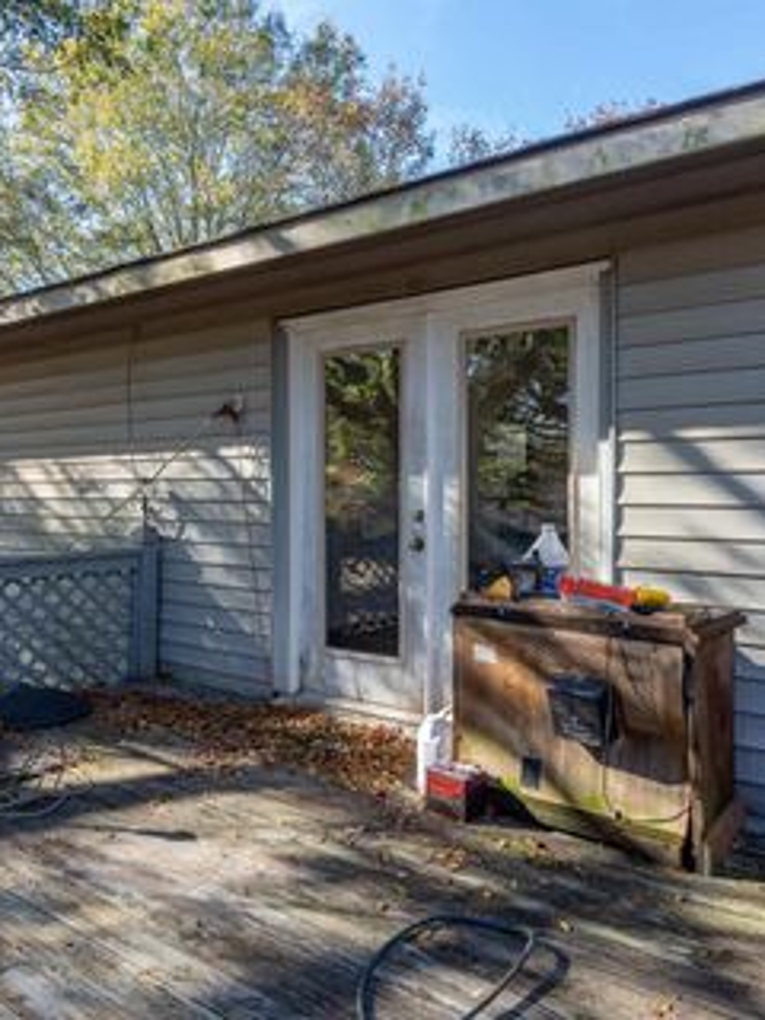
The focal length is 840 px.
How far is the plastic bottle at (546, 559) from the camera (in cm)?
331.4
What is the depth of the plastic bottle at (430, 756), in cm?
328.3
